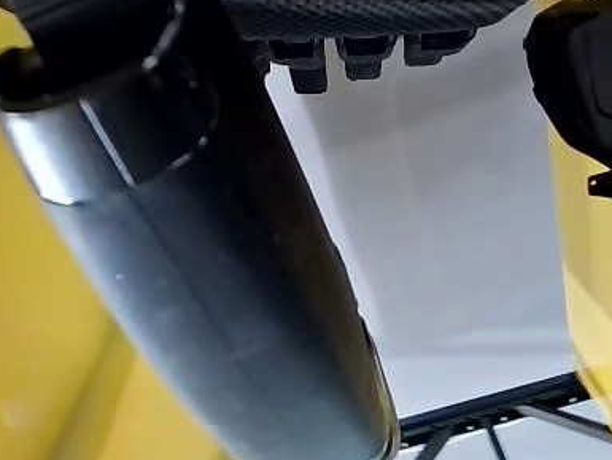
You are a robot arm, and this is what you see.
The spot at pixel (202, 116) is how far from the camera? Answer in a sentence.
Answer:
It's roughly 5.4 cm from the lens.
The spot at pixel (147, 179) is how far from the camera? Answer in a sentence.
Answer:
It's roughly 5.3 cm from the lens.
The spot at pixel (162, 277) is how far from the camera? Answer in a sentence.
Answer:
It's roughly 6.0 cm from the lens.
The spot at pixel (142, 336) is how far from the camera? Answer in a sentence.
Answer:
It's roughly 6.8 cm from the lens.
